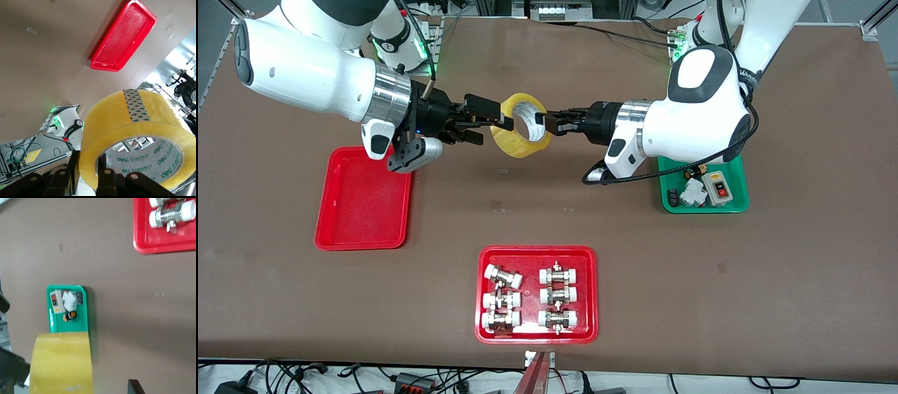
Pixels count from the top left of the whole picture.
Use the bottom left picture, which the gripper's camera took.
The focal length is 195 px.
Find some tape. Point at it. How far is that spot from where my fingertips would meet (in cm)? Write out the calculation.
Where the fingertips would meet: pixel (72, 383), depth ≈ 16.4 cm
Tape: pixel (61, 382), depth ≈ 15.9 cm
Ahead = object depth - fingertip depth = 15.9 - 16.4 = -0.5 cm
Right of the fingertips ≈ -0.9 cm
Down from the fingertips ≈ -0.2 cm
Total distance = √(ahead² + right² + down²) = √((-0.5)² + (-0.9)² + (-0.2)²) = 1.0 cm
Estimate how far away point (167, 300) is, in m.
0.558
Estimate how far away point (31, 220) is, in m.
0.957
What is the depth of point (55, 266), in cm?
89.5
